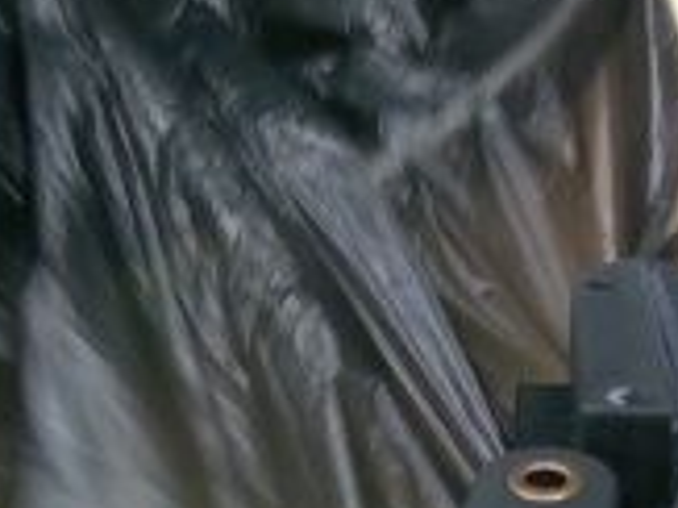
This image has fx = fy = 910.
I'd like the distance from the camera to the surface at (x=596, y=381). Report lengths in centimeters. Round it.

8 centimeters

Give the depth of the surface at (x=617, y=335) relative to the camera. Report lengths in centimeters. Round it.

9 centimeters

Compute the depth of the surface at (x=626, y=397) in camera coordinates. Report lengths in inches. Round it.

3 inches

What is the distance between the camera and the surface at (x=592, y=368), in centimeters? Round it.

8 centimeters

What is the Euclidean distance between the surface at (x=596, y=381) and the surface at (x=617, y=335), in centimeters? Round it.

1 centimeter

